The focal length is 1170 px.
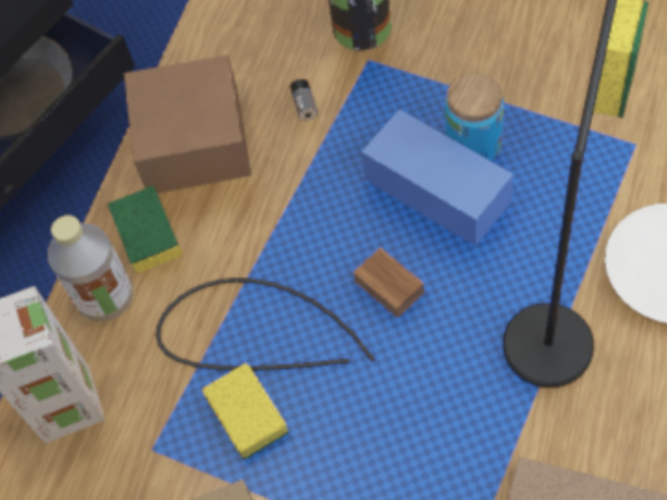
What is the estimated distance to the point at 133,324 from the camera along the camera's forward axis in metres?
1.393

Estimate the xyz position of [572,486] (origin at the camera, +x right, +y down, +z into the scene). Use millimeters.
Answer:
(253, 250, 1219)

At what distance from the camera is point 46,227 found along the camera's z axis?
2.213 metres

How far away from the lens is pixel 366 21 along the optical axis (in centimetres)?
151.2

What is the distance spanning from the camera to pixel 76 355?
130.3 cm

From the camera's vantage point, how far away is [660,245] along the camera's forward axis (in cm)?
137.4

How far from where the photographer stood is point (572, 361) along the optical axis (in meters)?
1.299

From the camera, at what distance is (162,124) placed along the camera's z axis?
1.441 m

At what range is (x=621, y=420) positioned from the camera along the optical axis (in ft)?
4.182

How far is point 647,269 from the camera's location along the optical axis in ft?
4.462
